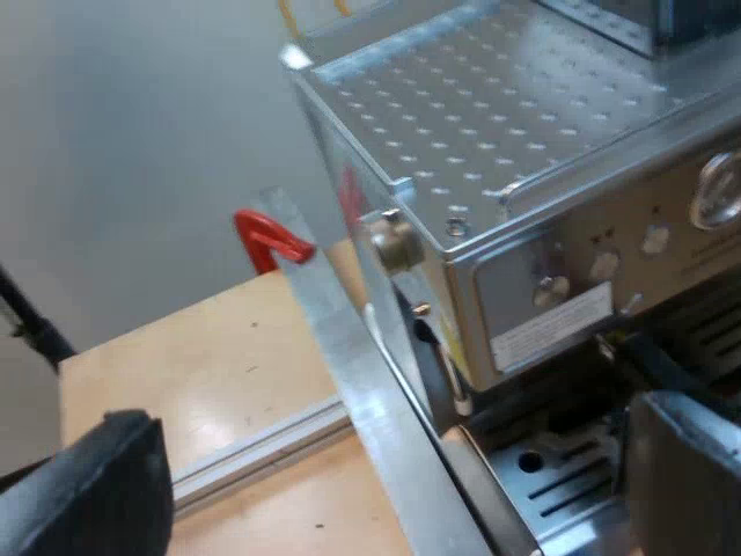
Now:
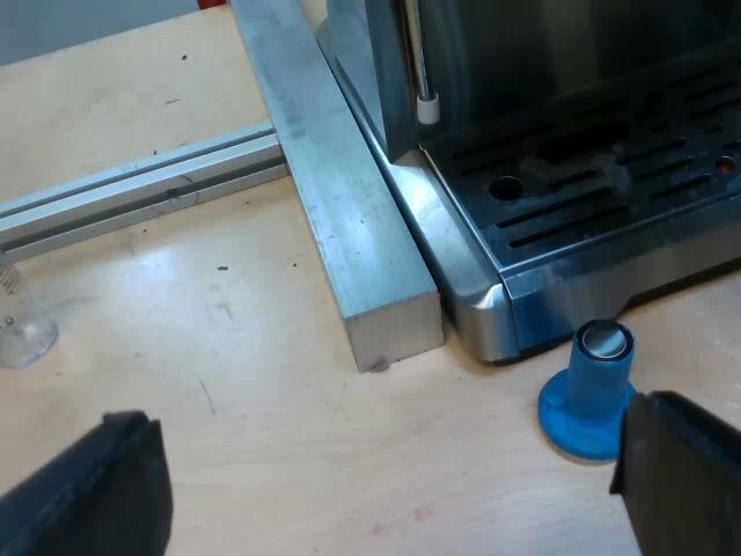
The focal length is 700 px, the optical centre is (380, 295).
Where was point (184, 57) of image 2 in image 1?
[254, 324]
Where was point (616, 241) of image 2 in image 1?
[617, 505]
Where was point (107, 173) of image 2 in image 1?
[219, 453]
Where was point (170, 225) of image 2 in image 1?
[271, 488]
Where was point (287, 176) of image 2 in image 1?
[355, 436]
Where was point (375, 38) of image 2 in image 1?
[422, 371]
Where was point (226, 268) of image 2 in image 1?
[322, 526]
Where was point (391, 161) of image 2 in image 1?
[440, 436]
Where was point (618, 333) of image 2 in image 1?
out of view
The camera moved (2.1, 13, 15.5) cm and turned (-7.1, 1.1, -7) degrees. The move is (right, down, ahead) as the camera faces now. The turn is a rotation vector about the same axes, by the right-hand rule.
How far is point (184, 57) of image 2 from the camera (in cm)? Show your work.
Match in image 1: (254, 324)
Lens distortion: small
Without the rotation = (254, 324) rotated by (7.1, -1.1, 7) degrees = (242, 221)
Parallax in y = 221 − 57 = 164 px
Pixels from centre = 221 − 295 = -74 px
Depth = (focal length × move down − pixels from centre × move ahead) / parallax = (700 × 13 − (-74) × 15.5) / 164 = (9100 − (-1147)) / 164 = 10247 / 164 = 62.5 cm
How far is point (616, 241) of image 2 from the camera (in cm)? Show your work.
Match in image 1: (617, 505)
Lens distortion: small
Without the rotation = (617, 505) rotated by (7.1, -1.1, 7) degrees = (574, 438)
Parallax in y = 438 − 241 = 197 px
Pixels from centre = 438 − 295 = 143 px
Depth = (focal length × move down − pixels from centre × move ahead) / parallax = (700 × 13 − 143 × 15.5) / 197 = (9100 − 2216.5) / 197 = 6883.5 / 197 = 34.9 cm
